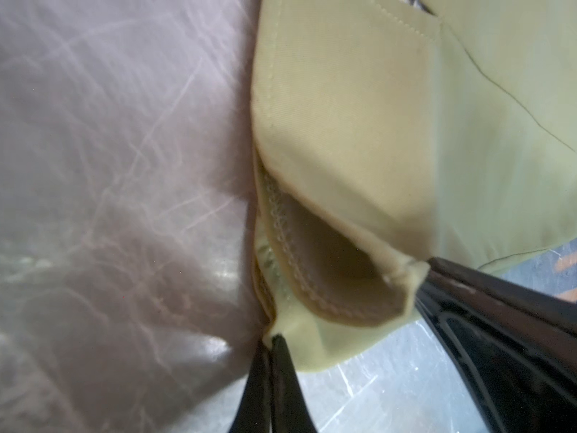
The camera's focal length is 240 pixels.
1. Roughly how far is the point at x=226, y=130 from the point at x=453, y=332 in the actual scene?
approx 102 millimetres
2. I'm trying to figure out how much farther back the point at x=453, y=332 is than the point at x=69, y=411. Any idea?
Estimated 27 millimetres.
3. I'm wondering how far the point at x=285, y=138 is from the point at x=175, y=270.
About 56 millimetres, straight-line.
4. What is the distance between the camera and the point at x=155, y=80?
Roughly 65 millimetres from the viewpoint.
5. Depth reading at the point at x=285, y=138?
87 millimetres.
